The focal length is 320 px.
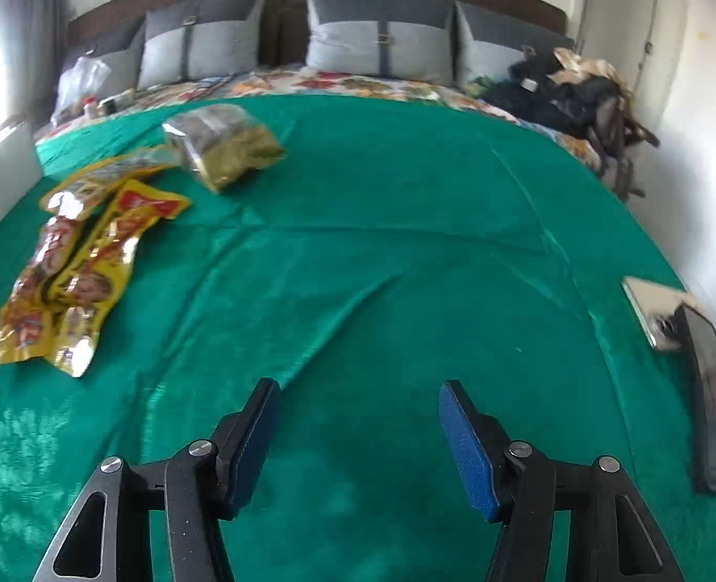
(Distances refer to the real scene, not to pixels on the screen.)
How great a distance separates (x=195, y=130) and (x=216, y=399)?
220 mm

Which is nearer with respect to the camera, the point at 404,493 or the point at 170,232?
the point at 404,493

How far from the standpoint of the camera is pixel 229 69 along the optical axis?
95.7 cm

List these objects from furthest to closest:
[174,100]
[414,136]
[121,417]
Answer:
[174,100] → [414,136] → [121,417]

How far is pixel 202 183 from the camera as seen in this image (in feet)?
0.789

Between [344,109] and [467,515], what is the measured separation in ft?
1.568

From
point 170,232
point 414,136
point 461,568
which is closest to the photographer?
point 461,568

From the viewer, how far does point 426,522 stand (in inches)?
3.95

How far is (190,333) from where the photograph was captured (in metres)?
0.150

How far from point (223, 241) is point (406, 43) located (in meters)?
1.190

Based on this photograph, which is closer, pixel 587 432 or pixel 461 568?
pixel 461 568

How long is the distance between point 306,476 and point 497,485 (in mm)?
78

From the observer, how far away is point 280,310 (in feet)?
0.542

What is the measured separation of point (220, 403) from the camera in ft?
0.419

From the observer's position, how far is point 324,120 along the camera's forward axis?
0.375m

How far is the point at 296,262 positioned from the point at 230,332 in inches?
2.36

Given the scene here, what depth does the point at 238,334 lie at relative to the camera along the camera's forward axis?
15.3cm

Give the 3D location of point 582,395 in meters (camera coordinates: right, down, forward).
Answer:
(0.126, 0.057, 0.141)

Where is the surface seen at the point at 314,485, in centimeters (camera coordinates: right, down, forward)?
(-1.7, 7.6, 10.8)

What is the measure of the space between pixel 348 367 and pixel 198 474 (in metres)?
0.093

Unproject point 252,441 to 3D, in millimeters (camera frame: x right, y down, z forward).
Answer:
(-30, 43, 81)

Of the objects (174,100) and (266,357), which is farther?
(174,100)

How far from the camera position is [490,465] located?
6.6 centimetres
